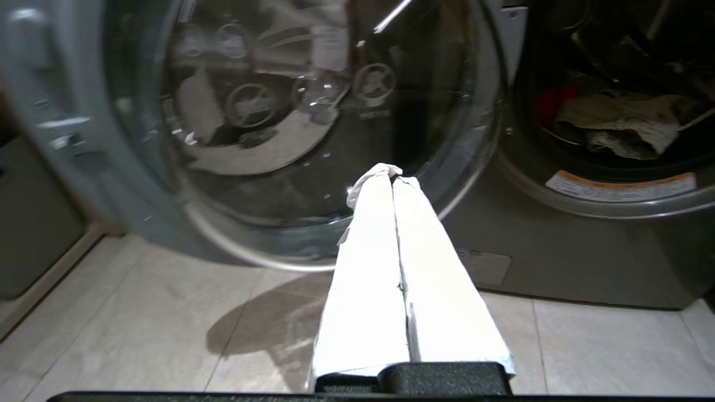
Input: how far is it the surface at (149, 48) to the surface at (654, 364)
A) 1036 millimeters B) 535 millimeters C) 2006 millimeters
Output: A
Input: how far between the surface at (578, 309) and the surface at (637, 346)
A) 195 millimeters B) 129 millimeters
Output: B
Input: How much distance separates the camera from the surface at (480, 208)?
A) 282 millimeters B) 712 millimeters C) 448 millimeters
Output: B
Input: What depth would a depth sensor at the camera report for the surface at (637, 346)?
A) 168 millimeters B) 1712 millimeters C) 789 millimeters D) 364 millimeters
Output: C
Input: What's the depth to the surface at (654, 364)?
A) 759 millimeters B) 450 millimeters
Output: A
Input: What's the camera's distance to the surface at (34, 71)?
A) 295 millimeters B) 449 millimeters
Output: A
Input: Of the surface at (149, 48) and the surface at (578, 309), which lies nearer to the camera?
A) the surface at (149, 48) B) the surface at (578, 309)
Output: A
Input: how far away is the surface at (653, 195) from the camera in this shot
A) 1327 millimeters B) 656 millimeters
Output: B
